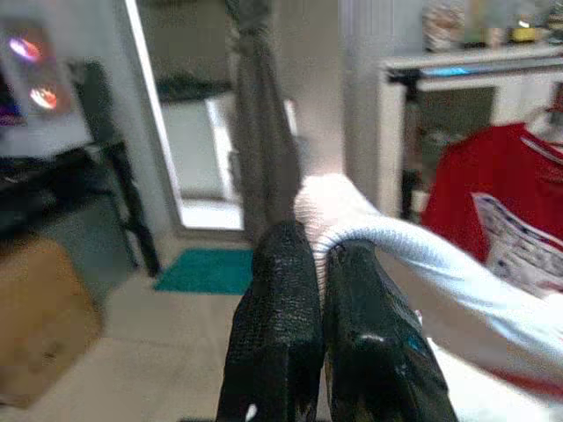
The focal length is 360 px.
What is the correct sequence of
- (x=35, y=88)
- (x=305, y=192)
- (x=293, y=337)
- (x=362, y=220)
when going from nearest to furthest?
(x=293, y=337) < (x=362, y=220) < (x=305, y=192) < (x=35, y=88)

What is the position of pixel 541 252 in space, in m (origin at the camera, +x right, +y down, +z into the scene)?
(0.443, 0.073, 0.617)

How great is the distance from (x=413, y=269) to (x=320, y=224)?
0.03m

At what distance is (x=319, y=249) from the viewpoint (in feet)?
0.26

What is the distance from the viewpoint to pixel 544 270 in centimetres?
62.3

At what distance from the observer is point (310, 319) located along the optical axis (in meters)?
0.06

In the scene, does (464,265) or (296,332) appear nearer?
(296,332)

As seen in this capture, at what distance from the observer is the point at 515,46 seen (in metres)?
1.10

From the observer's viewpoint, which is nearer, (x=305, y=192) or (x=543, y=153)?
(x=305, y=192)

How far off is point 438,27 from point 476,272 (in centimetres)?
127.9

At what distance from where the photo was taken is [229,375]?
0.06 m

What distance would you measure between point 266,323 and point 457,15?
1.34 metres

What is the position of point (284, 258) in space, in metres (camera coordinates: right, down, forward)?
(0.000, 0.010, 0.071)

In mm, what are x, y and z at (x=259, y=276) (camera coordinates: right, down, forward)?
(-5, 13, 70)

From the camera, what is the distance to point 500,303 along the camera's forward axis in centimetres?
9.9

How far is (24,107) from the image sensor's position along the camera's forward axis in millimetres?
1038

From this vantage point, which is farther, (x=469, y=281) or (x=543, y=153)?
(x=543, y=153)

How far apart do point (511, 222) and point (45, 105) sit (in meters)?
1.28

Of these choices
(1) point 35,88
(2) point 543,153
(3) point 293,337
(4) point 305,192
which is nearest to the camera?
(3) point 293,337

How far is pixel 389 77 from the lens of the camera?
594mm

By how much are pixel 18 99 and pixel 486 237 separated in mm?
1251

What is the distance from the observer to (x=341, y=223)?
8.3 cm
